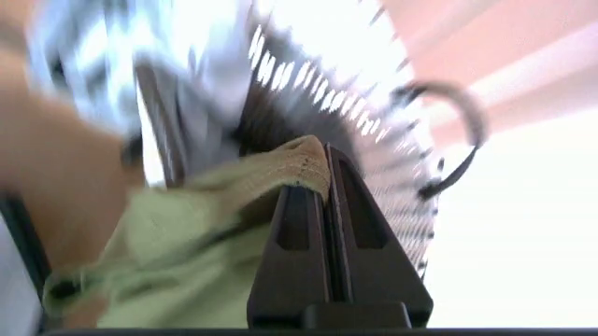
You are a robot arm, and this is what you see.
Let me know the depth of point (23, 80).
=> Around 55.6 cm.
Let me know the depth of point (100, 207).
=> Around 58.3 cm.
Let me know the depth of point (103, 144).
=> Around 59.5 cm.
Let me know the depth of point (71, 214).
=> Around 55.7 cm.
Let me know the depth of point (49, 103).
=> Around 56.8 cm.
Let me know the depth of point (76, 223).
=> Around 55.7 cm.
